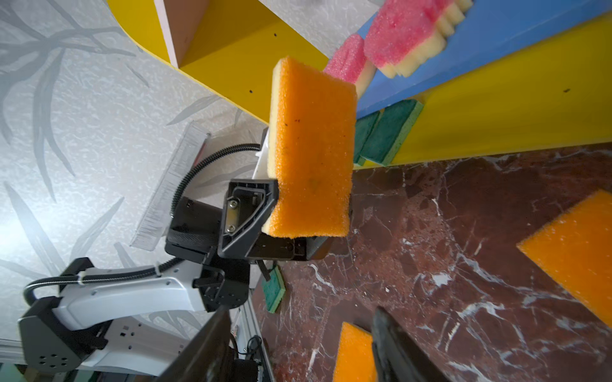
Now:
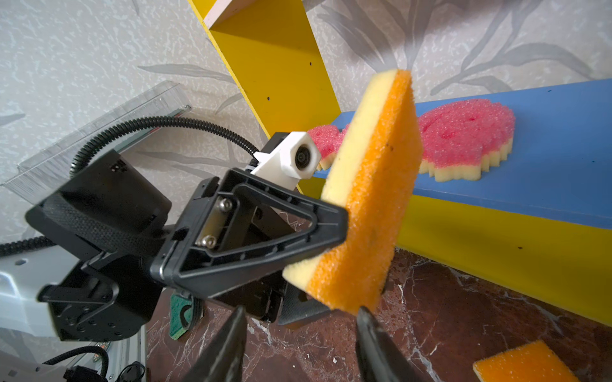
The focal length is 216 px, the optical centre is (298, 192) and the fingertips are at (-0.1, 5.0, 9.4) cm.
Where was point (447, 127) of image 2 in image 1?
[394, 13]
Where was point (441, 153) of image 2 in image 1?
[388, 48]
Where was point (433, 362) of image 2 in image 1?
[480, 260]
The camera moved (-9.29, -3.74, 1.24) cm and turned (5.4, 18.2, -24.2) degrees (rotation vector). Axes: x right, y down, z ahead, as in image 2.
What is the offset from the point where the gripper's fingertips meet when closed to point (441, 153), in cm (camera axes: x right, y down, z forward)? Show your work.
In image 1: (388, 48)
Lens distortion: small
With the camera's turn undone = (388, 48) rotated by (-5.4, -18.2, 24.2) degrees = (353, 117)
Parallax in x = 353 - 441 = -88 px
Pixels from centre = 353 - 298 = 55 px
Depth = (focal length * move right - pixels from centre * move ahead) / parallax = (216 * (-9.29) - 55 * 1.24) / (-88) = (-2006.64 - 68.2) / (-88) = -2074.84 / (-88) = 23.6 cm
Right of the camera ≈ 15.7 cm
Down from the camera ≈ -4.0 cm
Offset = (right, down, depth) - fingertips = (15.7, -4.0, 23.6) - (-0.1, 5.0, 9.4) = (15.8, -9.0, 14.2) cm
Between the fingers? no
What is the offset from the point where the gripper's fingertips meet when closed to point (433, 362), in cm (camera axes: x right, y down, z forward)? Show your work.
In image 1: (480, 260)
Lens distortion: small
With the camera's turn undone = (480, 260) rotated by (-5.4, -18.2, 24.2) degrees = (352, 318)
Parallax in x = 352 - 433 = -81 px
Pixels from centre = 352 - 298 = 54 px
Depth = (focal length * move right - pixels from centre * move ahead) / parallax = (216 * (-9.29) - 54 * 1.24) / (-81) = (-2006.64 - 66.96) / (-81) = -2073.6 / (-81) = 25.6 cm
Right of the camera ≈ 16.2 cm
Down from the camera ≈ 19.0 cm
Offset = (right, down, depth) - fingertips = (16.2, 19.0, 25.6) - (-0.1, 5.0, 9.4) = (16.3, 14.0, 16.2) cm
Between the fingers? no
